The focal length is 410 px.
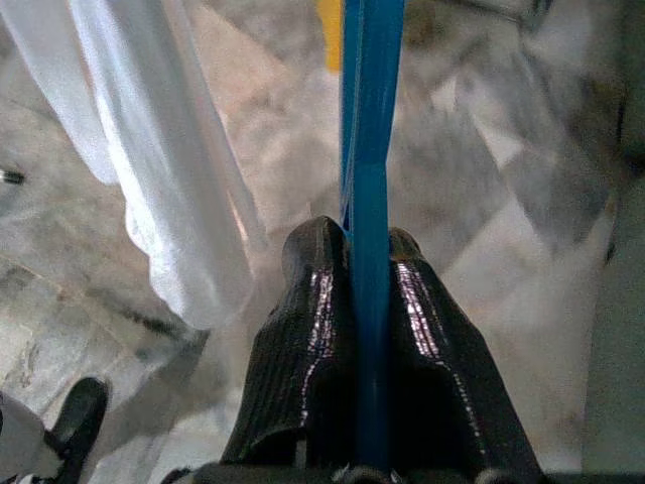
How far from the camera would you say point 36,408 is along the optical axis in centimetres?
69.4

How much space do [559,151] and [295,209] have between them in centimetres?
63.4

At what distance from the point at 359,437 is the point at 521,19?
1290mm

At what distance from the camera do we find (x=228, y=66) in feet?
3.321

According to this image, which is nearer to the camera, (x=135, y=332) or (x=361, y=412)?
(x=361, y=412)

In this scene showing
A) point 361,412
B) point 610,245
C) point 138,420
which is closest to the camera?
point 361,412

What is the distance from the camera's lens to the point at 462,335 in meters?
0.061

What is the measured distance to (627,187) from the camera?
0.922 m

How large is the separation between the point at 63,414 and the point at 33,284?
0.261 metres

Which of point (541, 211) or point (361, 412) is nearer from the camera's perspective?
point (361, 412)

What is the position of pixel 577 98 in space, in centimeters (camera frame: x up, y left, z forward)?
(34.9, -63.1, 100.8)

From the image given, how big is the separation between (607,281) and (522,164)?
305mm

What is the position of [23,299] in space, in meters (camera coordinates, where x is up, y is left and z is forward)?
(-0.116, 0.568, 0.765)

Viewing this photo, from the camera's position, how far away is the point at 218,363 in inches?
29.01

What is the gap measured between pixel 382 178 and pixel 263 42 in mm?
1107

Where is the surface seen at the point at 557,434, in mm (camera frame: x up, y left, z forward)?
(-359, -430, 748)

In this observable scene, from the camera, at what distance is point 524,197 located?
91.1 centimetres

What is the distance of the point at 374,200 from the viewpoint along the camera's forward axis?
0.228 feet

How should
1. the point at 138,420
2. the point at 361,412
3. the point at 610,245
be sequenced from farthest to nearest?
the point at 610,245 → the point at 138,420 → the point at 361,412

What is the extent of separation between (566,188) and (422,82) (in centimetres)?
42.2

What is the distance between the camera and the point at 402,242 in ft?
0.245

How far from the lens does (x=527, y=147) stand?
37.57 inches

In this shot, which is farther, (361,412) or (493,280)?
(493,280)
